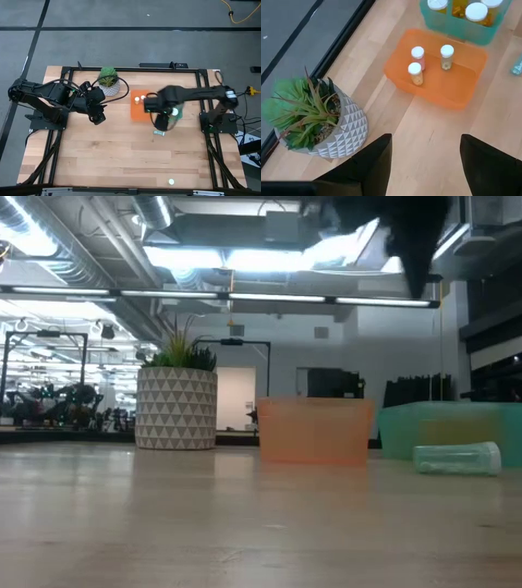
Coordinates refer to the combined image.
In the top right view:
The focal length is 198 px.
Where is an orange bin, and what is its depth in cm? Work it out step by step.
Location: (455, 91)
Edges: (393, 51), (476, 83)
Size in the image = sqrt((476 - 393)**2 + (83 - 51)**2) = 89 px
Real size ~ 19.6 cm
Depth = focal length * real size / size in the image = 198 * 19.6 / 89 = 43.6 cm
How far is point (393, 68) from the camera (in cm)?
43.3
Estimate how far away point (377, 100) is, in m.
0.463
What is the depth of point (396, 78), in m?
0.418
